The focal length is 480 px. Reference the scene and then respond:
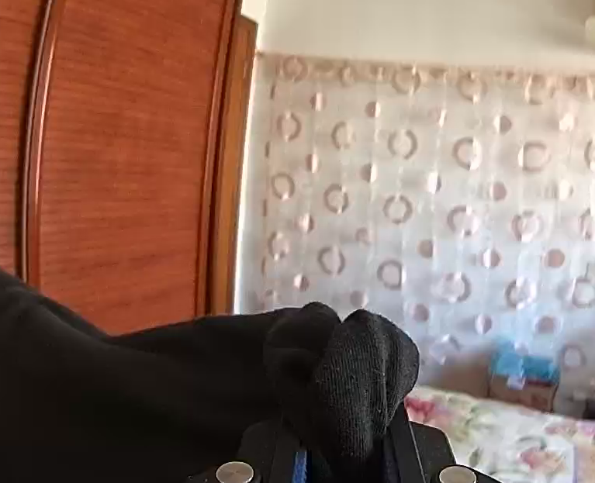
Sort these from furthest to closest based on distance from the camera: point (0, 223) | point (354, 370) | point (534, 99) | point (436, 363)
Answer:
point (436, 363) → point (534, 99) → point (0, 223) → point (354, 370)

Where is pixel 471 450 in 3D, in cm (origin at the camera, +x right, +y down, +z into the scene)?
(48.4, 59.3, 119.5)

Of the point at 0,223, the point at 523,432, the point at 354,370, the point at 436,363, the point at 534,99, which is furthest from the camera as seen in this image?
the point at 436,363

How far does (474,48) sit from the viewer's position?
202.6cm

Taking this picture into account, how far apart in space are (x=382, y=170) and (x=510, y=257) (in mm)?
739

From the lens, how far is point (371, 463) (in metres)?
0.087

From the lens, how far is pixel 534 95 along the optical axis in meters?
1.900

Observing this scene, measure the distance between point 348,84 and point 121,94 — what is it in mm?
1396

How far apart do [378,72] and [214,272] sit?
1294 millimetres

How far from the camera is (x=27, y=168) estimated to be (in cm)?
97.7

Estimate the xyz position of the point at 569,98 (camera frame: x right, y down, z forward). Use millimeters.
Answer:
(1201, -658, 1823)

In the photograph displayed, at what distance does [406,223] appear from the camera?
224.0cm

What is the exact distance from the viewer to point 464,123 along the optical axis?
2066 mm

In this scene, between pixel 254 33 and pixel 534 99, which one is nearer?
pixel 534 99

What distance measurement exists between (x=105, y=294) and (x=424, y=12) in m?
1.942

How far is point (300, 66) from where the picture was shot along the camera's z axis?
2.425 meters

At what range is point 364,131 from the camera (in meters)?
2.294

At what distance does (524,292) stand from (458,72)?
3.547 ft

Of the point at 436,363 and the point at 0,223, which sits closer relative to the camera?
the point at 0,223

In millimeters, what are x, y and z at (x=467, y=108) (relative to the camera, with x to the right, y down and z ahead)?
(776, -626, 2052)

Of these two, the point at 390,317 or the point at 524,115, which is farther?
the point at 390,317

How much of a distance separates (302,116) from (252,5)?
0.740m

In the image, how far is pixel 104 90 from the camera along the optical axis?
113.5 cm
